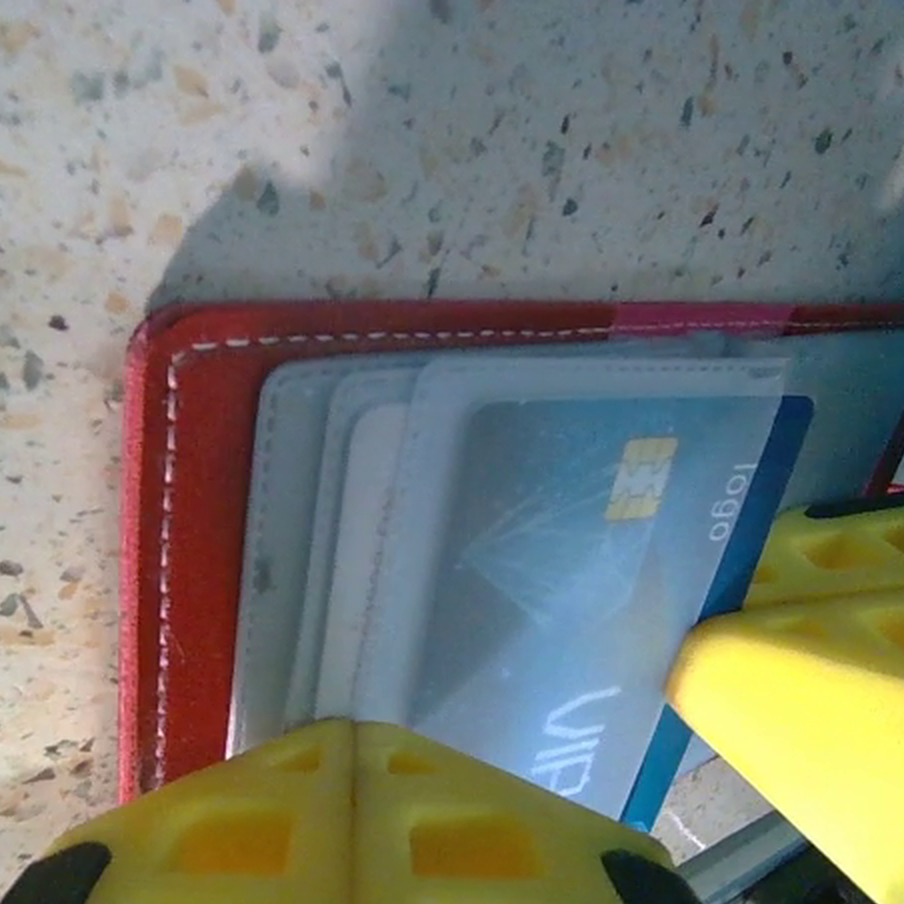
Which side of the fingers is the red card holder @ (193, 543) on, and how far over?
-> 1.5 centimetres to the left
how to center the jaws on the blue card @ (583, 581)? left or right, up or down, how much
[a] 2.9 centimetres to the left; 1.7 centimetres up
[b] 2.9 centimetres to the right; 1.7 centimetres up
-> b
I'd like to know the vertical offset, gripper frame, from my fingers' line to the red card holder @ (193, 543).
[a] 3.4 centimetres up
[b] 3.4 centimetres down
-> a
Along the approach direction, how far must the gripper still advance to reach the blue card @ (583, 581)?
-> 1.5 centimetres
